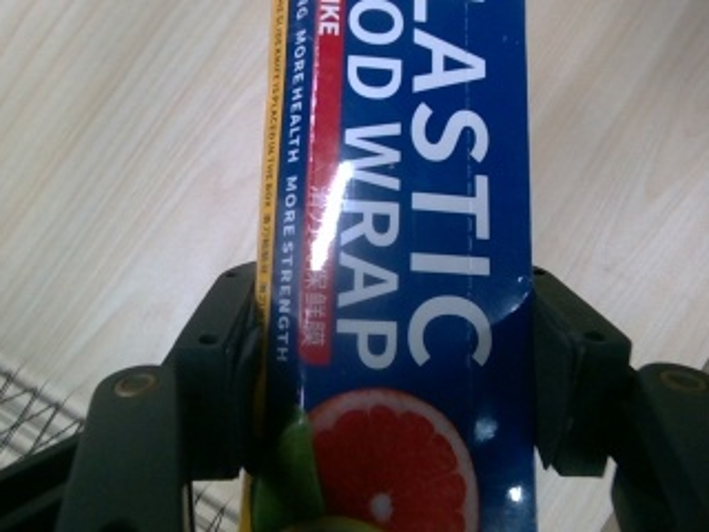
Question: Let me check the distance from the surface at column 107, row 258 to the surface at column 612, row 307. Use centimetres.
Answer: 24.8 centimetres

Question: Report the depth value at the surface at column 78, row 236. Use centimetres.
Answer: 22.0 centimetres

Question: what is distance of the box at pixel column 419, row 200 to the camera
Use centimetres.
Answer: 8.6 centimetres

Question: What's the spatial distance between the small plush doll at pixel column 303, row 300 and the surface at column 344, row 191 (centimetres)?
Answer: The camera can't see the small plush doll from here.

